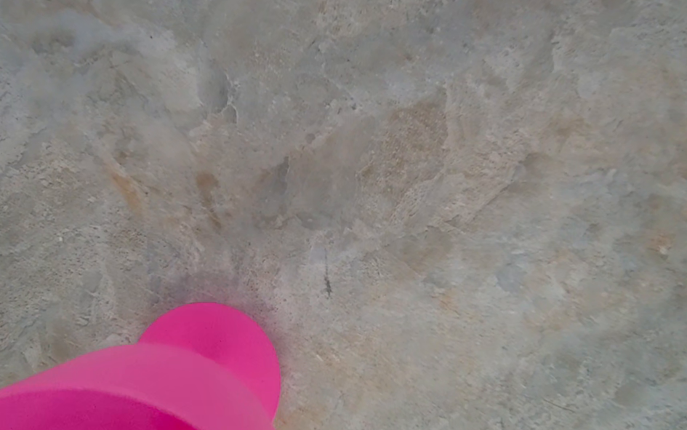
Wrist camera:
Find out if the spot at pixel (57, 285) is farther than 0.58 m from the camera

No.

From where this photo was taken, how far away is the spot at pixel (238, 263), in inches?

9.9 in.

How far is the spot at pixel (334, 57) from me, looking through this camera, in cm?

27.2 cm.

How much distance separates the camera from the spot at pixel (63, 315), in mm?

237 mm.

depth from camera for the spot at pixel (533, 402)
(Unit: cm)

25.7 cm.

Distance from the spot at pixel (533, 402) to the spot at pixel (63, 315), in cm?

24.8 cm.

